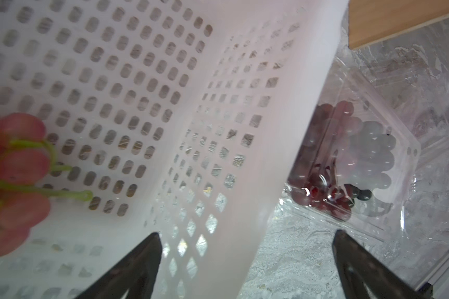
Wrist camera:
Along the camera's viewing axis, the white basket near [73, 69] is 4.8 inches out.
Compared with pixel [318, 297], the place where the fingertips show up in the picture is higher.
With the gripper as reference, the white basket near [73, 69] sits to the left.
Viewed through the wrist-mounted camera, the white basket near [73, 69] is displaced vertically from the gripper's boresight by 2.9 inches up.
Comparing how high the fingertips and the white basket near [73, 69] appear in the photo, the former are lower.
